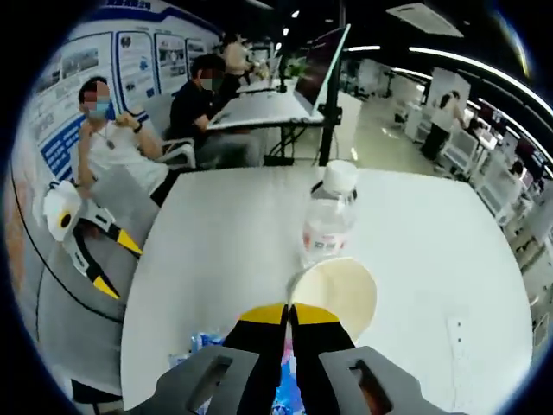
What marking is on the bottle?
It has red or pink lettering on it.
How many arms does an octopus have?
An octopus has eight arms.
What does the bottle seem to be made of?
It seems to be made of clear plastic.
Could you check if the paper cup at 339,294 is closer to the camera than 200 mm? Answer yes or no.
yes
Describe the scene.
A gripper with yellow tips reaches over a white table holding a clear bottle, a pale cup and a shiny blue packet. Another gripper with yellow-tipped jaws is off to the left, near a seated person in a mask. Behind them, more people are sitting or standing in a large office-like room with desks and wall posters.
